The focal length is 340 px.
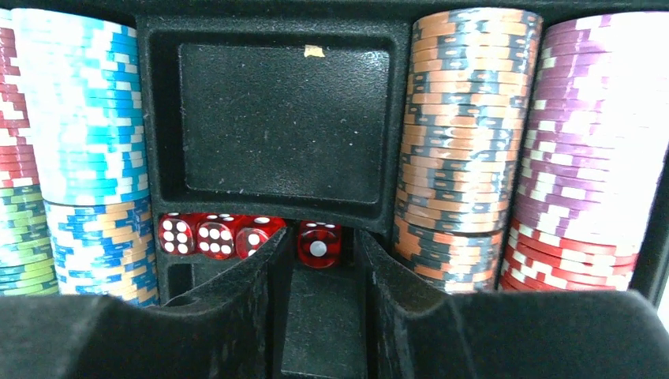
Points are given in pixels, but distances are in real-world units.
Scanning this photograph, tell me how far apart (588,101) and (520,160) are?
1.11 inches

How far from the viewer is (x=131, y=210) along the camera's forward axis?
13.9 cm

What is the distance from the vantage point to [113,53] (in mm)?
123

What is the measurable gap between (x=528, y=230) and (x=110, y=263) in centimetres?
16.1

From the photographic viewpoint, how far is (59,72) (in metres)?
0.116

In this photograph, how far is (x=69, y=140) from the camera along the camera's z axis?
0.400ft

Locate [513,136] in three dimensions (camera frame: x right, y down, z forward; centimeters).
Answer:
(5.6, -1.7, 10.7)

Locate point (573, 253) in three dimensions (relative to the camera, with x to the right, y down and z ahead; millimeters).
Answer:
(77, 20, 110)

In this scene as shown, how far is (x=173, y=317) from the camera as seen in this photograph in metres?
0.045

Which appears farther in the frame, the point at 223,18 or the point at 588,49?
the point at 223,18

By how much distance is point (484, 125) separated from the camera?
0.104 metres

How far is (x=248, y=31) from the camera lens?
0.125m

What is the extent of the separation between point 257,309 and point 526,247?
0.307 feet

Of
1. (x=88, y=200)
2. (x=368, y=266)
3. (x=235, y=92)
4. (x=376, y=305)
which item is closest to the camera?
(x=376, y=305)

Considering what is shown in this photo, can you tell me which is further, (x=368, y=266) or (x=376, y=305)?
(x=368, y=266)

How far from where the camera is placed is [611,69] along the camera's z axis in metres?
0.096

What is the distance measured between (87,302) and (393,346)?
48 mm

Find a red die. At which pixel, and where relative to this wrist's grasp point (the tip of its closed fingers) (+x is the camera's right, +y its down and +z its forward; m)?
[319, 246], offset (-0.002, 0.004, -0.004)
